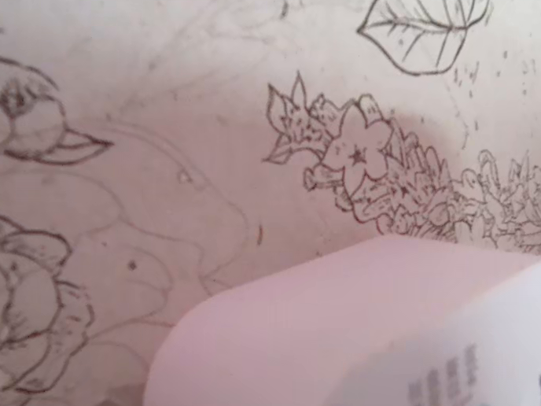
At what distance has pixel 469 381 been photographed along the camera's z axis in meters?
0.08

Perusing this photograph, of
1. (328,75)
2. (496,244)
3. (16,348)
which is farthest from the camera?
(496,244)

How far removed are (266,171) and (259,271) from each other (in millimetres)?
19

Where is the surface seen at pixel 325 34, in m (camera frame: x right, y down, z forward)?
(0.013, -0.034, 0.119)

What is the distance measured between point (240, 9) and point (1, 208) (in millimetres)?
54

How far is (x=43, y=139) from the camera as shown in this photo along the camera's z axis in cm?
8.9

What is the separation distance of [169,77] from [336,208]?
4.5cm

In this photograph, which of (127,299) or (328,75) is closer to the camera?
(127,299)

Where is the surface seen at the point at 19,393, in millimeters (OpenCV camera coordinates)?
(-39, 28, 87)

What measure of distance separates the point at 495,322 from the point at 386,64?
0.07 metres

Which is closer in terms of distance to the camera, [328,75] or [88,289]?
[88,289]

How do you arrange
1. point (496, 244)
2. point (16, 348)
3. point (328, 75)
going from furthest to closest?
1. point (496, 244)
2. point (328, 75)
3. point (16, 348)

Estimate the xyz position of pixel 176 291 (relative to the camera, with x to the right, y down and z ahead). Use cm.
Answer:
(-1.7, 1.6, 10.1)

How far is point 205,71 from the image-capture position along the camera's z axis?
10.4cm

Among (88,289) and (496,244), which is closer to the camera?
(88,289)

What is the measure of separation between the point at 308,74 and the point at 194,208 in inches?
1.48

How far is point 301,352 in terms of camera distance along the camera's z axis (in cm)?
7.1

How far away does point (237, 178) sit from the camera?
0.11m

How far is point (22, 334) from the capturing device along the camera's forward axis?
87 millimetres

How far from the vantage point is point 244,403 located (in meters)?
0.07

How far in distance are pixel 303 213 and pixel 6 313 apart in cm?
5.8

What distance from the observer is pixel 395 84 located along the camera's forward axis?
131 millimetres

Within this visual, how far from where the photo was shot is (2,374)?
0.09 m
